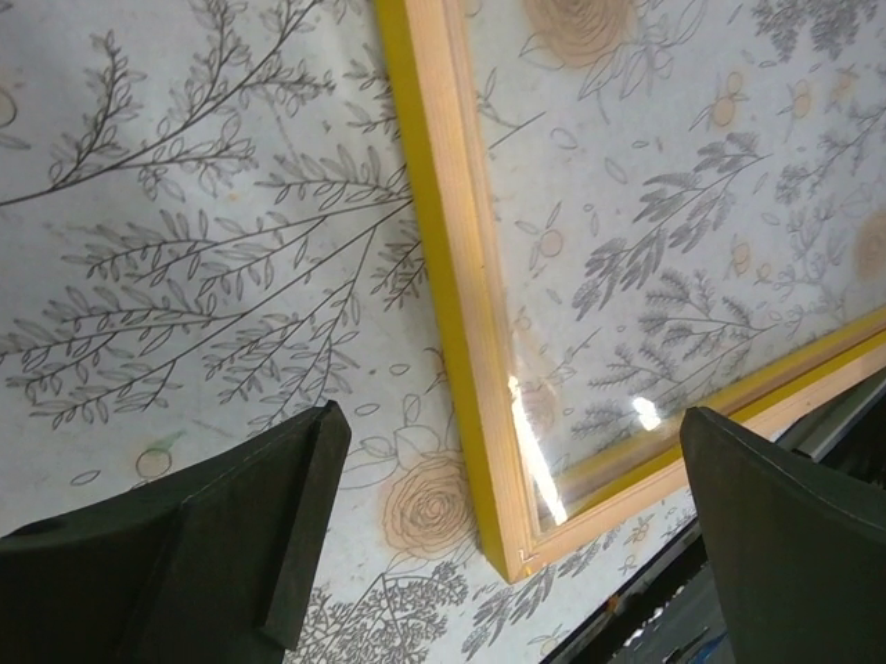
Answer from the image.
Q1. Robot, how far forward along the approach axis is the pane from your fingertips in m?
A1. roughly 0.131 m

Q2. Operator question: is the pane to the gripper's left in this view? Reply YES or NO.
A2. NO

